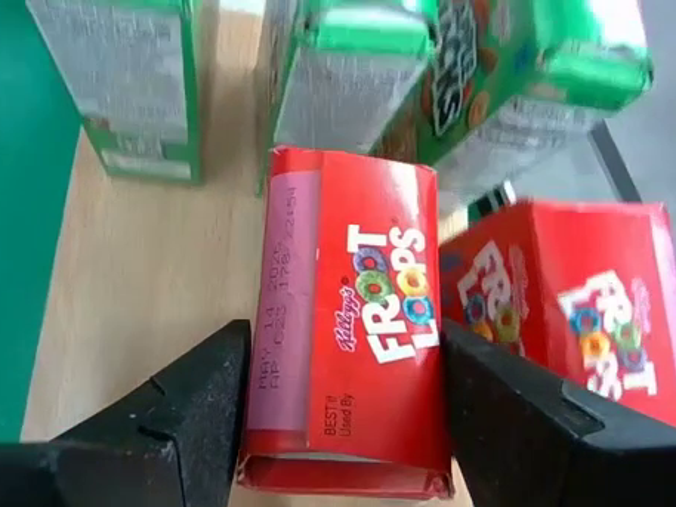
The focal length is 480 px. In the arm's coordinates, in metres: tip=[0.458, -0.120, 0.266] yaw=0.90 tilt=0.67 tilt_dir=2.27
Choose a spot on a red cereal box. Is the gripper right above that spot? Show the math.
Red cereal box: at (349, 320)
Spot straight below the gripper: (351, 344)
Gap right in the picture: about -0.005 m
Gap up in the picture: about 0.002 m
Picture right, in the arm's axes = (cos(yaw), sin(yaw)) = (cos(0.90), sin(0.90)) = (0.622, 0.783)
Picture up, in the arm's axes = (-sin(yaw), cos(yaw)) = (-0.783, 0.622)
Move = gap right * picture right + gap up * picture up = -0.005 * (0.622, 0.783) + 0.002 * (-0.783, 0.622) = (-0.005, -0.003) m
New position = tip + move = (0.458, -0.120) + (-0.005, -0.003) = (0.453, -0.123) m
Length of the move = sqrt((-0.005)^2 + (-0.003)^2) = 0.006 m
Lined up (within 0.02 m)? 0.006 < 0.02, so yes
